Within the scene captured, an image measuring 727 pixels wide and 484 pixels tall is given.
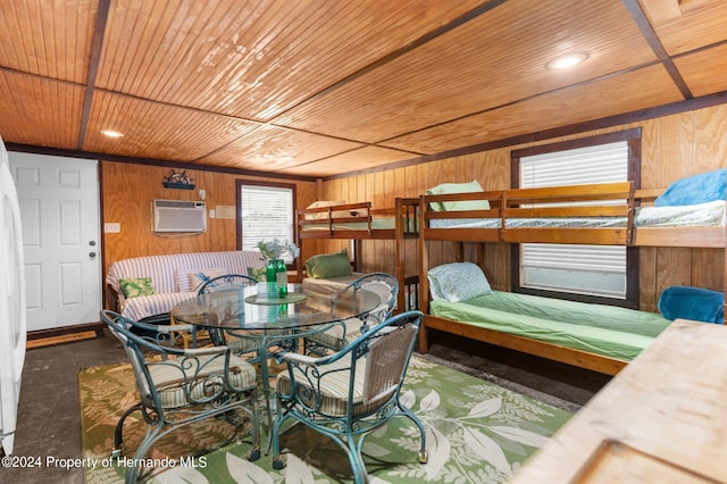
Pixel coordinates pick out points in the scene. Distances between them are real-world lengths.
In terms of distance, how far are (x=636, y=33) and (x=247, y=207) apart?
195 inches

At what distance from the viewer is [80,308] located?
14.4ft

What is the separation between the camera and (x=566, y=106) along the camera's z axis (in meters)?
2.92

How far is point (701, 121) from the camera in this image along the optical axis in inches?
109

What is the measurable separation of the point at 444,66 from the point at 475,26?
1.42 feet

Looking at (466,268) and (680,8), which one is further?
(466,268)

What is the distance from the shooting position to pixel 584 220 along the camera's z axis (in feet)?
8.45

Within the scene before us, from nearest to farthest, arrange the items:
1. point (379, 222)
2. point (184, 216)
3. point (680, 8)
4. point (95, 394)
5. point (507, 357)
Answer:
1. point (680, 8)
2. point (95, 394)
3. point (507, 357)
4. point (379, 222)
5. point (184, 216)

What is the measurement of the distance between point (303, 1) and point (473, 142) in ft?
9.60

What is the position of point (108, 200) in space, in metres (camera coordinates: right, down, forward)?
(-3.18, -0.52, 4.52)

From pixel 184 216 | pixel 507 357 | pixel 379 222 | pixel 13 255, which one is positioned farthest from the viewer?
pixel 184 216

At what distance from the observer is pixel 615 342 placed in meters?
2.34

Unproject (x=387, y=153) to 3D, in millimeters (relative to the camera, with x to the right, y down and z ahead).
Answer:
(309, -1113, 4582)

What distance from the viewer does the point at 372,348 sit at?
1.53 metres

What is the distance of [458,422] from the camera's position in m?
2.29

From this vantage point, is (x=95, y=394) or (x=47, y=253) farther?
(x=47, y=253)

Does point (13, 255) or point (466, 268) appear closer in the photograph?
point (13, 255)

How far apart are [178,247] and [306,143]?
2458 mm

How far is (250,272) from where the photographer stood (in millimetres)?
5051

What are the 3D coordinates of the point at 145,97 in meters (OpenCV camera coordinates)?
(-1.55, -1.04, 2.59)

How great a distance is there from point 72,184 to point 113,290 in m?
1.34

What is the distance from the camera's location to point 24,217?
4043 mm

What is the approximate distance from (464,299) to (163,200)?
4017 millimetres
